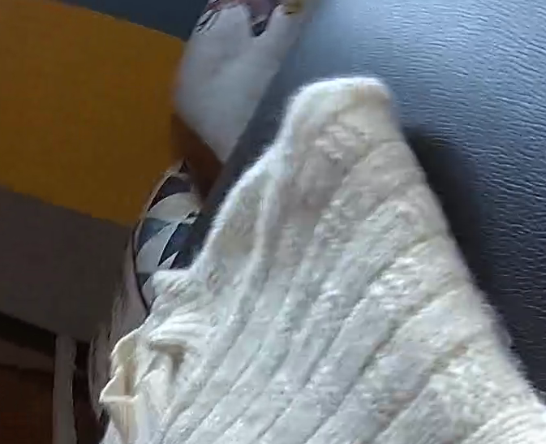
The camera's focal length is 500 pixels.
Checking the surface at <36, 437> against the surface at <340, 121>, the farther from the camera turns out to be the surface at <36, 437>.
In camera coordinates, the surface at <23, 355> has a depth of 150.1 cm.
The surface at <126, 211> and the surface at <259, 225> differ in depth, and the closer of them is the surface at <259, 225>.
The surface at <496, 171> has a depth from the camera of 13.6 cm.
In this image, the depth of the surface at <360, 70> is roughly 21.5 cm.
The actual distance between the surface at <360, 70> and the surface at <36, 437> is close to 159.6 cm.
